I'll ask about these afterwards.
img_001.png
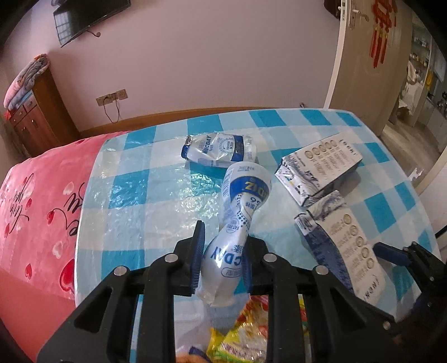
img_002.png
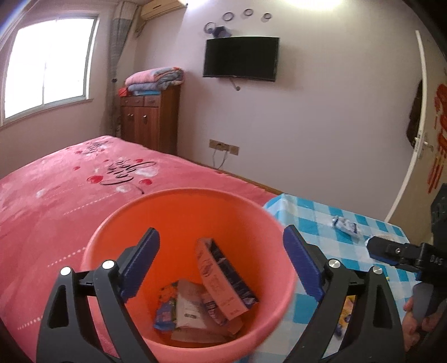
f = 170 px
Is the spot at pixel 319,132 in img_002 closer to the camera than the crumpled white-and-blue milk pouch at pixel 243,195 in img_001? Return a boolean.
false
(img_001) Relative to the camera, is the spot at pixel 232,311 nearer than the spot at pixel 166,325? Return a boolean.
false
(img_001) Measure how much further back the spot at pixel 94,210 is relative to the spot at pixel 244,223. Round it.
0.09 metres
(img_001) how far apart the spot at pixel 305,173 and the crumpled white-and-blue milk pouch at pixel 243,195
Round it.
0.11 metres
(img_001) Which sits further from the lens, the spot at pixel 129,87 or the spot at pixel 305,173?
the spot at pixel 129,87
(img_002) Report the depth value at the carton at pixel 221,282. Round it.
0.22 metres
